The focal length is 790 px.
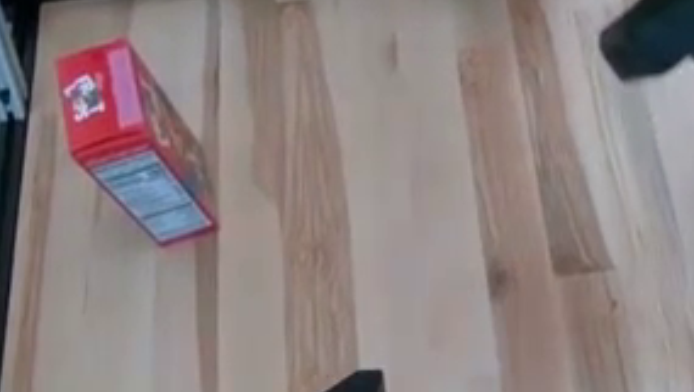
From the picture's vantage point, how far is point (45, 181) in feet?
2.000

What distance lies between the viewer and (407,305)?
0.513 metres

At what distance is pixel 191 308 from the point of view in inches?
21.30

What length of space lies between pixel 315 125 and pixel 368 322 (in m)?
0.159

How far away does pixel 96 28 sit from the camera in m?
0.671

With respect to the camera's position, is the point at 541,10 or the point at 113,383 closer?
the point at 113,383

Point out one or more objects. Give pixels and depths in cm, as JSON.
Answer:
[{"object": "lone red box", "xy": [135, 140], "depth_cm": 46.5}]

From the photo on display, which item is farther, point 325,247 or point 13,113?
point 13,113

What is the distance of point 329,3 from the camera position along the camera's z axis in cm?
64.4

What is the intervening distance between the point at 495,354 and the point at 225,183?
22.9cm

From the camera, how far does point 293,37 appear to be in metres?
0.633

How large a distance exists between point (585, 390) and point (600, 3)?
0.999ft

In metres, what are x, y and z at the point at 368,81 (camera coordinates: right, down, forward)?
(0.019, -0.084, 0.602)

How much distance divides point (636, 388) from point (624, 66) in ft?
0.836

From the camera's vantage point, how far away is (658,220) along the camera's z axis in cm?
50.7

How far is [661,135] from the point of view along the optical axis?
0.536 meters

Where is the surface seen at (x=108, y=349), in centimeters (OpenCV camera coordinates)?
(-15.3, 10.1, 53.8)

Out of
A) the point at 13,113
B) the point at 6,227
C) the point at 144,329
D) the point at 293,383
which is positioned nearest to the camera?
the point at 293,383
